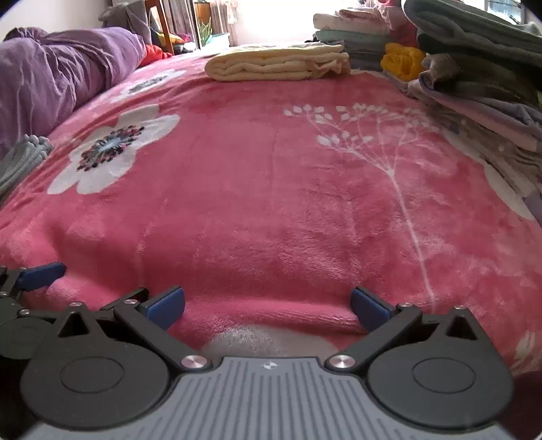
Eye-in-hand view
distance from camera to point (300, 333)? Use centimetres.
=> 12.6
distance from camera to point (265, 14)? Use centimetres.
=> 237.0
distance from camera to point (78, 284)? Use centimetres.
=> 16.1
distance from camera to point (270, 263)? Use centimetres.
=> 15.8
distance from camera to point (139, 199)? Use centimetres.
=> 22.1
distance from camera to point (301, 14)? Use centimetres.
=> 233.0
